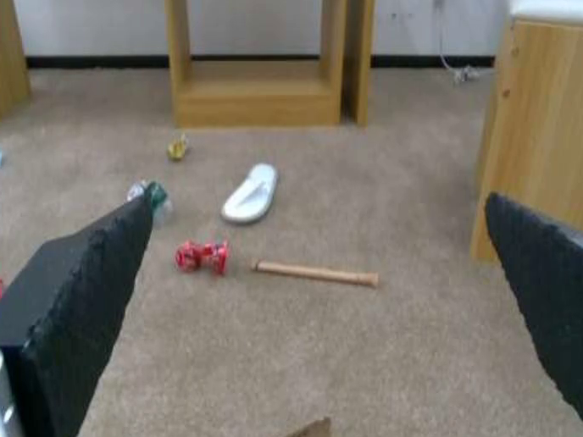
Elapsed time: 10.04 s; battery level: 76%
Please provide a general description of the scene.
The photo shows a carpeted room with light wooden furniture near a pale wall with a dark baseboard. Several items are scattered on the floor, including footwear, a crumpled red object and a slender wooden rod. Two dark gripper fingers extend into view from the left and right sides.

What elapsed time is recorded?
10.04 s

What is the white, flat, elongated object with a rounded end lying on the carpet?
A slipper

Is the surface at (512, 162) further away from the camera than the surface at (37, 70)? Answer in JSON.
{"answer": false}

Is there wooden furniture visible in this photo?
Yes, there is.

